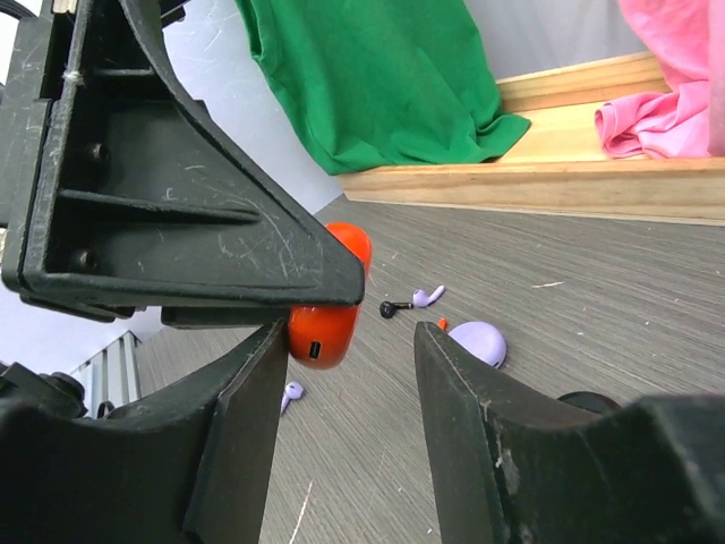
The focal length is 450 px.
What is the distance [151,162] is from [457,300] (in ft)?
1.069

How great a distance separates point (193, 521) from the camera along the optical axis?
69 mm

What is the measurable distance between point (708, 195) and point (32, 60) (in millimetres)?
403

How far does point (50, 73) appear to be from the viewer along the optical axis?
0.399 feet

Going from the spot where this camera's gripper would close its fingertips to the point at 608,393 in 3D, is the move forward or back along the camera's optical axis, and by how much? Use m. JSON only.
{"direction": "forward", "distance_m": 0.128}

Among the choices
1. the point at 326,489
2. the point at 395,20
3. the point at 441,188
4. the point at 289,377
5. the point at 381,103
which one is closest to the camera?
the point at 326,489

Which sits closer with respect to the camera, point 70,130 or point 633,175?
point 70,130

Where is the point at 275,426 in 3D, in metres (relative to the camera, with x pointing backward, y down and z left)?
(-0.130, 0.044, 0.024)

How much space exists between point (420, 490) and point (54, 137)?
0.897 ft

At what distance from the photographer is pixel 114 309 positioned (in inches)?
5.19

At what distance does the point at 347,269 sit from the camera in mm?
122

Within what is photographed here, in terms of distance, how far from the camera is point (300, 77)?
56.4 cm

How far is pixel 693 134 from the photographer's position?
0.378 metres

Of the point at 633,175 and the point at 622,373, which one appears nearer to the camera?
the point at 622,373

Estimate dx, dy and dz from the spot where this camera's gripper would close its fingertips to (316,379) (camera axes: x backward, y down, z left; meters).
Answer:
(-0.264, 0.077, 0.035)

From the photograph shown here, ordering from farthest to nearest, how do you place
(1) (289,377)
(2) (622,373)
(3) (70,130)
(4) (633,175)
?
1. (1) (289,377)
2. (4) (633,175)
3. (2) (622,373)
4. (3) (70,130)

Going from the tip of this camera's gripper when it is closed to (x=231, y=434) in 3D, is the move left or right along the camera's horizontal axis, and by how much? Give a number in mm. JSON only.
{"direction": "left", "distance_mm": 22}

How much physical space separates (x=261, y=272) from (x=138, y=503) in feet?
0.227

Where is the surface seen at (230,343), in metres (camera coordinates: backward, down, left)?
(-0.531, 0.080, 0.150)

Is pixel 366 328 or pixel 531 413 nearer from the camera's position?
pixel 531 413

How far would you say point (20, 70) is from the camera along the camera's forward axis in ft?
0.394

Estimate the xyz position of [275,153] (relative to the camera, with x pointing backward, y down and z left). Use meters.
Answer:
(-0.712, -0.198, 0.129)

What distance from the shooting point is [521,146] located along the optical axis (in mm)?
558

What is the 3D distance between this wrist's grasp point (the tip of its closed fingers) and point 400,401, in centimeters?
21.8

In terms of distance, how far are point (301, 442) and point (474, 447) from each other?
317 mm

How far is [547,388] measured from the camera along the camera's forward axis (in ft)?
0.984

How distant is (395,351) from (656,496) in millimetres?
363
